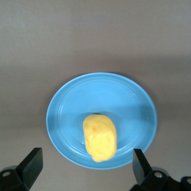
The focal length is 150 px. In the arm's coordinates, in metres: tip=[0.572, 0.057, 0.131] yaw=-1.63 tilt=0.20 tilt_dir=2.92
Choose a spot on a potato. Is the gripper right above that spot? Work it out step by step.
Potato: pixel (99, 137)
Going straight down, the gripper lands at: (95, 106)
Gap right in the picture ≈ 0.009 m
Gap up in the picture ≈ -0.039 m
Picture right, in the arm's axes = (cos(yaw), sin(yaw)) = (cos(-1.63), sin(-1.63)) = (-0.059, -0.998)
Picture up, in the arm's axes = (-sin(yaw), cos(yaw)) = (0.998, -0.059)
Move = gap right × picture right + gap up × picture up = 0.009 × (-0.059, -0.998) + (-0.039) × (0.998, -0.059) = (-0.039, -0.007) m
New position = tip + move = (0.572, 0.057) + (-0.039, -0.007) = (0.533, 0.050) m
Length of the move = √((-0.039)² + (-0.007)²) = 0.040 m
Lined up (within 0.02 m)? 0.040 ≥ 0.02, so no
